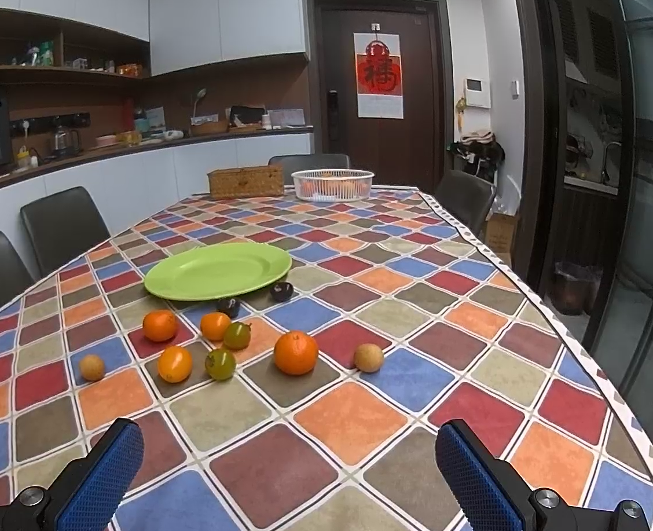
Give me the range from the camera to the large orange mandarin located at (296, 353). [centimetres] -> ~29.0 cm
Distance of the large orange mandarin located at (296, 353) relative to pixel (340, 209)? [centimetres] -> ~68.2 cm
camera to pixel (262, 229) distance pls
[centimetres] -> ~75.4 cm
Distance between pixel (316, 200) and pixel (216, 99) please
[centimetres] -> ~166.9 cm
